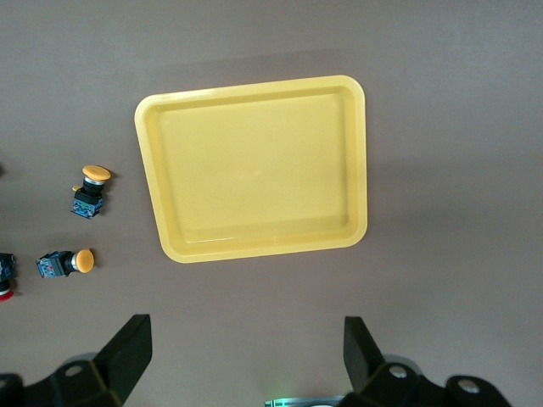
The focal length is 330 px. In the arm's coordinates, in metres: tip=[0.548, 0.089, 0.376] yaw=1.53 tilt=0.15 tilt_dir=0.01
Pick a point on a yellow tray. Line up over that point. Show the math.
Yellow tray: pixel (255, 167)
Spot straight below the gripper: (262, 181)
Offset right in the picture ≈ -0.010 m
Offset up in the picture ≈ 0.023 m
Picture right, in the arm's axes = (cos(yaw), sin(yaw)) = (cos(1.53), sin(1.53)) = (0.041, 0.999)
Picture up, in the arm's axes = (-sin(yaw), cos(yaw)) = (-0.999, 0.041)
Move = offset right × picture right + offset up × picture up = -0.010 × (0.041, 0.999) + 0.023 × (-0.999, 0.041) = (-0.023, -0.009) m
New position = tip + move = (0.548, 0.089) + (-0.023, -0.009) = (0.525, 0.080) m
Distance to move = √((-0.023)² + (-0.009)²) = 0.025 m
Lined up to begin with (within 0.02 m)? 0.025 ≥ 0.02, so no
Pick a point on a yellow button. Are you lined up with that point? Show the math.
Yellow button: pixel (97, 173)
Spot straight below the gripper: (262, 181)
Offset right in the picture ≈ -0.252 m
Offset up in the picture ≈ 0.021 m
Picture right, in the arm's axes = (cos(yaw), sin(yaw)) = (cos(1.53), sin(1.53)) = (0.041, 0.999)
Picture up, in the arm's axes = (-sin(yaw), cos(yaw)) = (-0.999, 0.041)
Move = offset right × picture right + offset up × picture up = -0.252 × (0.041, 0.999) + 0.021 × (-0.999, 0.041) = (-0.031, -0.251) m
New position = tip + move = (0.548, 0.089) + (-0.031, -0.251) = (0.517, -0.162) m
Distance to move = √((-0.031)² + (-0.251)²) = 0.253 m
Lined up (within 0.02 m)? 0.253 ≥ 0.02, so no
